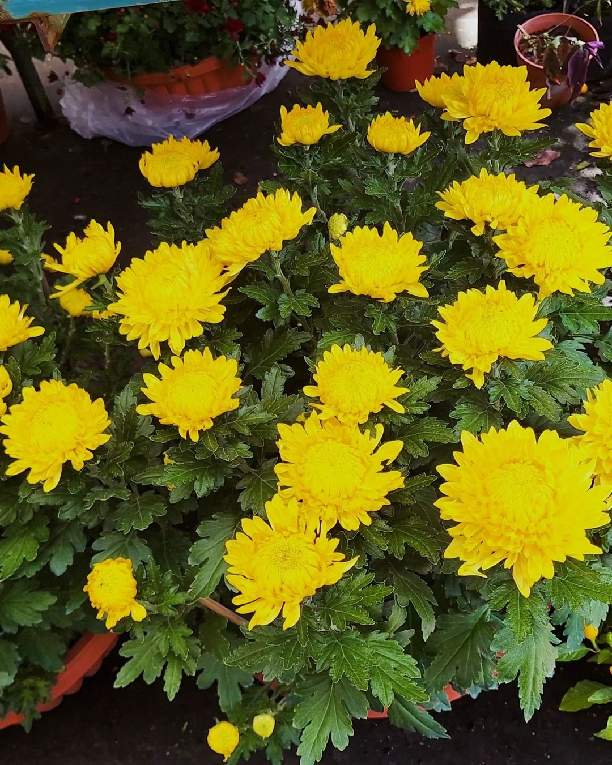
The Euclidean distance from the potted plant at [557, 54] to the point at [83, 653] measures 1.25 m.
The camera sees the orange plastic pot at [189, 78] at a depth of 1.78 m.
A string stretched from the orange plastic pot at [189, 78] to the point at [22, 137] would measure 0.39 m.
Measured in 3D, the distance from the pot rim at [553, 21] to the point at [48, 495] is 1.32 m.
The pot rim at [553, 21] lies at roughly 1.80 m from the camera.
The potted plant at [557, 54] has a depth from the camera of 1.69 m.
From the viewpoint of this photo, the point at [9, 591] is 1.10 m away.
